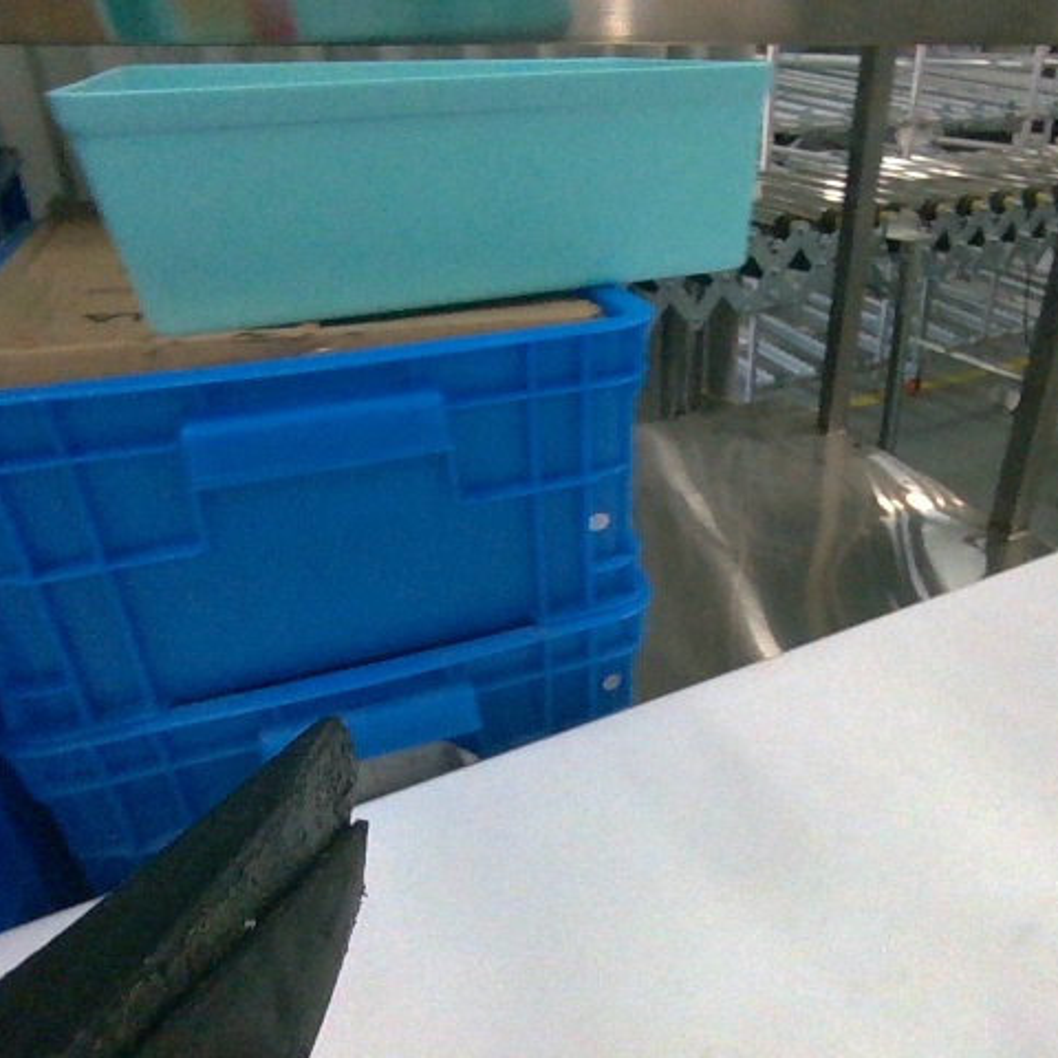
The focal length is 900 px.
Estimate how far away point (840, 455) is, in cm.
129.9
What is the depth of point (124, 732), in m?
0.435
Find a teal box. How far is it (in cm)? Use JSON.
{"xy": [413, 177], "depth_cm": 43.6}
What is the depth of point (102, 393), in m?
0.353
